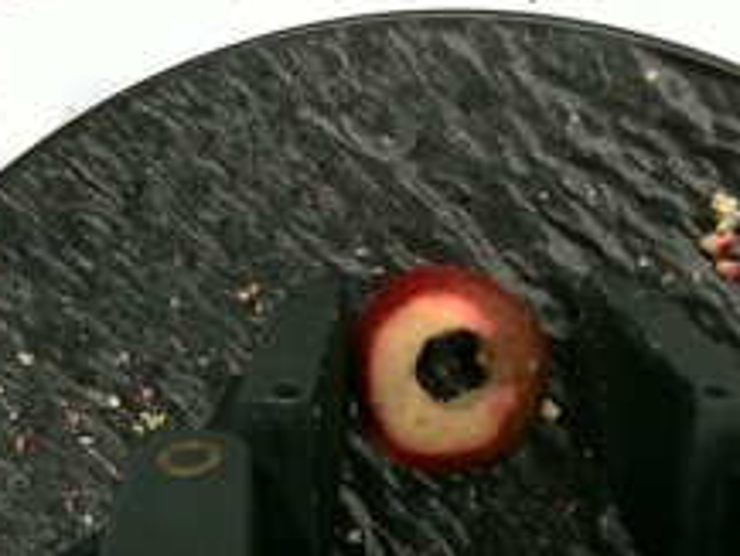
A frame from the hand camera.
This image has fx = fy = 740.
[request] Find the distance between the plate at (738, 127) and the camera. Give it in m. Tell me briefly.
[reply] Approximately 0.105 meters.
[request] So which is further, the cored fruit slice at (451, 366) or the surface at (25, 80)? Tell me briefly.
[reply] That would be the surface at (25, 80).
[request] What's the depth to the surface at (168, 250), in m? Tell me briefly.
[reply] The surface at (168, 250) sits about 0.120 meters away.
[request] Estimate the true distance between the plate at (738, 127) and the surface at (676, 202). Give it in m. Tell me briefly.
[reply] My estimate is 0.014 meters.
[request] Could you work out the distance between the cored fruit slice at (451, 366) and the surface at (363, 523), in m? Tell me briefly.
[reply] They're about 0.032 meters apart.
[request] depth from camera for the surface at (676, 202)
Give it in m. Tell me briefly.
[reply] Depth: 0.109 meters.
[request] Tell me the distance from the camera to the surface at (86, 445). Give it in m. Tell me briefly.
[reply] The camera is 0.121 meters from the surface at (86, 445).
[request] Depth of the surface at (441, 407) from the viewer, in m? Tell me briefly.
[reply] Estimated at 0.100 meters.
